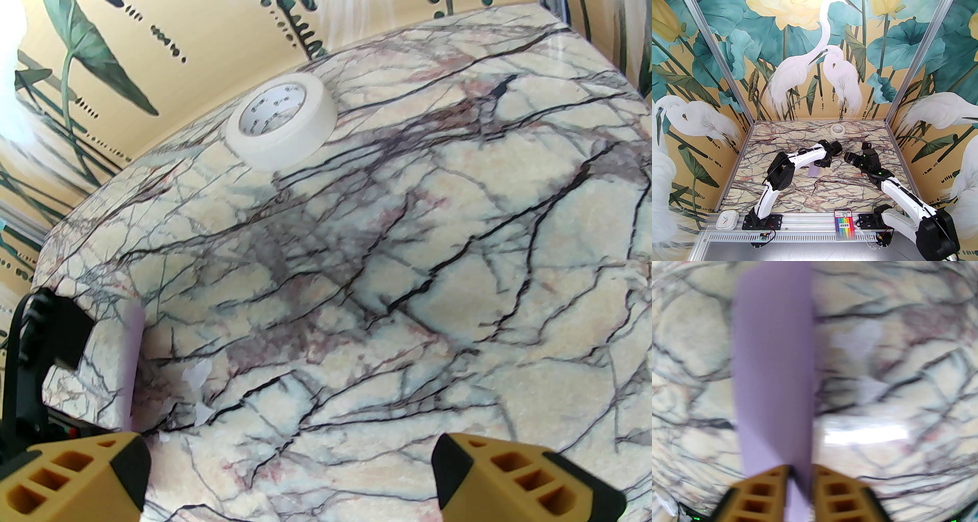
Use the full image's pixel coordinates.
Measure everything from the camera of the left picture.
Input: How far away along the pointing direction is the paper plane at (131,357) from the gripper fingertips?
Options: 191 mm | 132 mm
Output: 191 mm
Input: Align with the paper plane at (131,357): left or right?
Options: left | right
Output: left
